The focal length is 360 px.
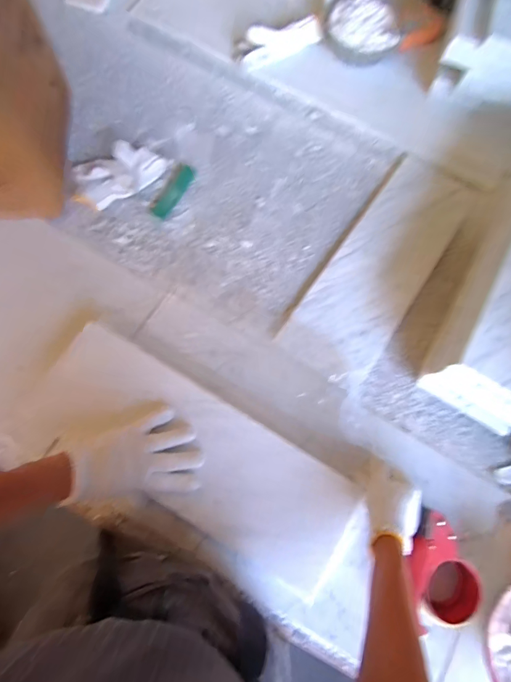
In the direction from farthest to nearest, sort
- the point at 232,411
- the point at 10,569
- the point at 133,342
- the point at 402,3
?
1. the point at 10,569
2. the point at 402,3
3. the point at 133,342
4. the point at 232,411

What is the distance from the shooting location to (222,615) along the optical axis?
1.263ft

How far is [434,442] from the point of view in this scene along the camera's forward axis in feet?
1.83

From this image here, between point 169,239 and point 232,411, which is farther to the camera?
point 169,239

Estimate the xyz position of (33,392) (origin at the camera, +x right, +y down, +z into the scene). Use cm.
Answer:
(-31.0, 7.2, 51.5)

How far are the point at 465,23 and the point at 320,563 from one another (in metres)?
0.89

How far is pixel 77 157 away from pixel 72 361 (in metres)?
0.39

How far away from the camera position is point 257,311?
1.955 feet

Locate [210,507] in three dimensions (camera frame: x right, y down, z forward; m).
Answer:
(-0.059, 0.219, 0.475)

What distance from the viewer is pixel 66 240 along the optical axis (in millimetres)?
614

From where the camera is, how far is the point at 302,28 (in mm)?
723

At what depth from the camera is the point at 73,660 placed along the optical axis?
0.742ft

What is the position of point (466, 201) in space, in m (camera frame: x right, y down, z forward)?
(0.391, -0.257, 0.667)

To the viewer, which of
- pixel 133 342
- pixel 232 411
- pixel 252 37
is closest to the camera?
pixel 232 411

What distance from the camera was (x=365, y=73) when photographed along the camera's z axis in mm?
754

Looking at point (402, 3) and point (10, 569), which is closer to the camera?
point (402, 3)

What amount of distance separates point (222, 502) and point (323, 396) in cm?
20.9

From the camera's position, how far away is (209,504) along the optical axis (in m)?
0.47

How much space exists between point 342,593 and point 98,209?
706 millimetres

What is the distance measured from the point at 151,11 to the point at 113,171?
40.2 cm

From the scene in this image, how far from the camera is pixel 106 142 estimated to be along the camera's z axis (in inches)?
26.74

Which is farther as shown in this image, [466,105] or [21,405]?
[466,105]

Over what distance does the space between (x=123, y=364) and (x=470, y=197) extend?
678 millimetres
